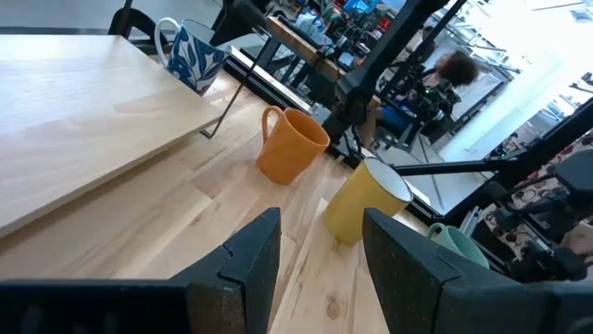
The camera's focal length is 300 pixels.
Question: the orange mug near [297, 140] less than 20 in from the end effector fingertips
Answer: Yes

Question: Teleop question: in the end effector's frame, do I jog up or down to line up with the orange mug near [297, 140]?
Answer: Down.

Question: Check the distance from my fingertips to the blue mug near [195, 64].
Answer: 43.5 cm.

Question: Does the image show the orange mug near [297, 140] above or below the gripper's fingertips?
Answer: Above.

